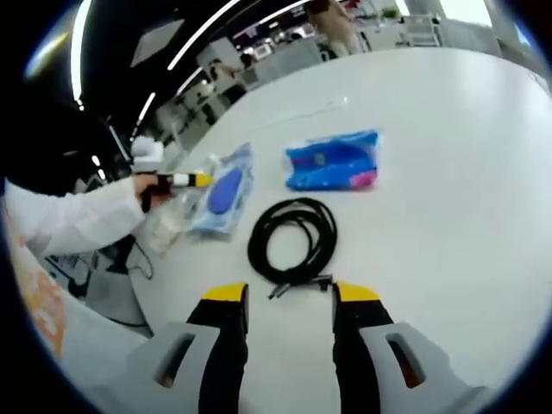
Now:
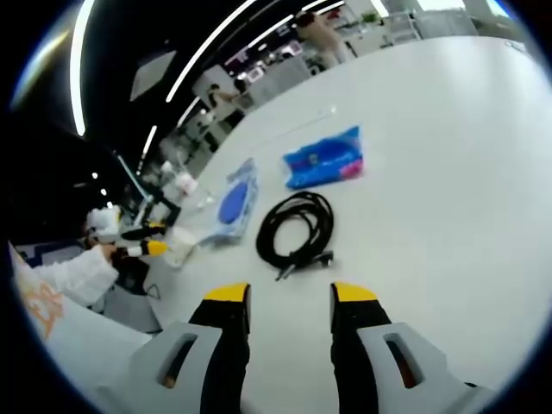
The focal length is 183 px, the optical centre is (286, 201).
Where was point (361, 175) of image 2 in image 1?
[373, 188]
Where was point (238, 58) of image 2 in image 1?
[247, 33]
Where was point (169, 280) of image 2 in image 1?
[153, 265]
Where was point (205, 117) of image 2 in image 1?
[205, 88]
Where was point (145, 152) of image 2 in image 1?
[140, 118]
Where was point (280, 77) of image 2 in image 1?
[288, 57]
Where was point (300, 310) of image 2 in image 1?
[291, 328]
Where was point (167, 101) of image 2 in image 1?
[169, 69]
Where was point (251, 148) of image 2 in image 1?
[249, 131]
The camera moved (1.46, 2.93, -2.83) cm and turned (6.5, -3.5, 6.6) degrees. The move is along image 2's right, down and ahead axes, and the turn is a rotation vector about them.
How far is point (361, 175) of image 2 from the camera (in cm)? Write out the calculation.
In image 1: (373, 188)
Lens distortion: too large to triangulate
Depth by eye ≈ 21.9 cm
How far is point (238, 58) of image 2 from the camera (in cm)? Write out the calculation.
In image 1: (247, 33)
Lens distortion: too large to triangulate
Depth by eye ≈ 270.1 cm
